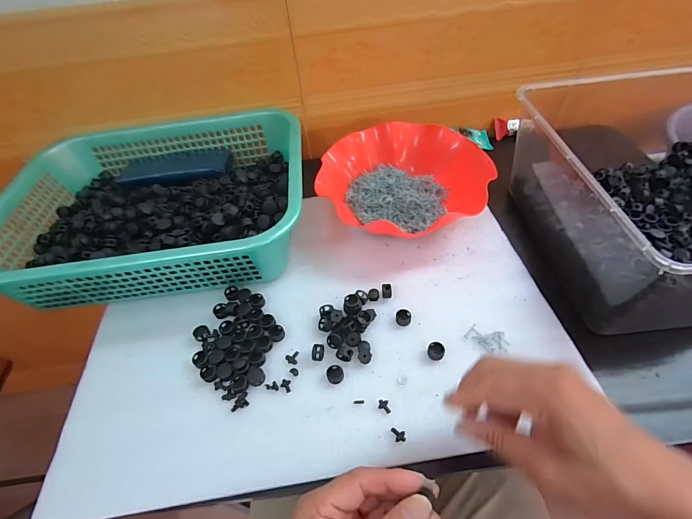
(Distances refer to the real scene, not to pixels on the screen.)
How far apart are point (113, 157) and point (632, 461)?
0.73 metres

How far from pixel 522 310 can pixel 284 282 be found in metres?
0.28

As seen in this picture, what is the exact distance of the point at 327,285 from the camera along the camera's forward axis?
0.45 metres

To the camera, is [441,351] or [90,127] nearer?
[441,351]

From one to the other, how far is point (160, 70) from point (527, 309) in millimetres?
581

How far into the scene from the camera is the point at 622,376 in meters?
0.36

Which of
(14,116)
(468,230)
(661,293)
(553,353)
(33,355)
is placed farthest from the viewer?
(33,355)

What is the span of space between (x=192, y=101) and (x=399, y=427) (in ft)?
1.77

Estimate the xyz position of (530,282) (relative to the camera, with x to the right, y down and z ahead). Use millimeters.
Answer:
(217, 27, 425)

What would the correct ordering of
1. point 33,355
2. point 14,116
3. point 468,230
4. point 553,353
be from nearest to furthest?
1. point 553,353
2. point 468,230
3. point 14,116
4. point 33,355

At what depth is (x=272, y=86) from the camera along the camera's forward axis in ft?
1.83

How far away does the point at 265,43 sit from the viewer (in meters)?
0.51

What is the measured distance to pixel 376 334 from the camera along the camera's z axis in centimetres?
39.8

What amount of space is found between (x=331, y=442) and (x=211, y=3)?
0.54 m

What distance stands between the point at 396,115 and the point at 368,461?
52.8 cm

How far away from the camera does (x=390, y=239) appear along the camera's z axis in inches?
19.08

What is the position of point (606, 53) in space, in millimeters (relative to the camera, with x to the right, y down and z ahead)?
(431, -340, 595)

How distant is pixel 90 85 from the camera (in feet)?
1.75

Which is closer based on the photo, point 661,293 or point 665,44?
point 661,293

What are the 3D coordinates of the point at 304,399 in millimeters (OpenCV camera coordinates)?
(-41, 140, 359)

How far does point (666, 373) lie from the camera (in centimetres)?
36.0

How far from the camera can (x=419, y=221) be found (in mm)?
484

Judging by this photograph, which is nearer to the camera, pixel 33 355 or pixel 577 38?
pixel 577 38
